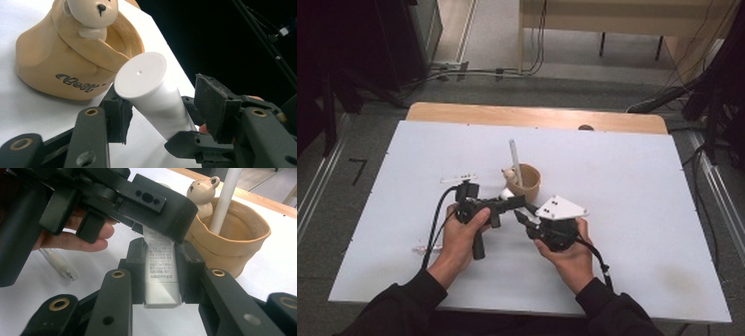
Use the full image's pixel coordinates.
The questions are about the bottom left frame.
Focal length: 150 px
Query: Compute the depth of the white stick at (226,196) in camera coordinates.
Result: About 156 mm from the camera.
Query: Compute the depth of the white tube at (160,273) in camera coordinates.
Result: About 83 mm from the camera.
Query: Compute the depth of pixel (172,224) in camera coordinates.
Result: About 72 mm from the camera.
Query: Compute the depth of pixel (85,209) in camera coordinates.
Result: About 144 mm from the camera.
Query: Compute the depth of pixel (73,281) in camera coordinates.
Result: About 180 mm from the camera.
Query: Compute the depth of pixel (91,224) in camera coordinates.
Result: About 137 mm from the camera.
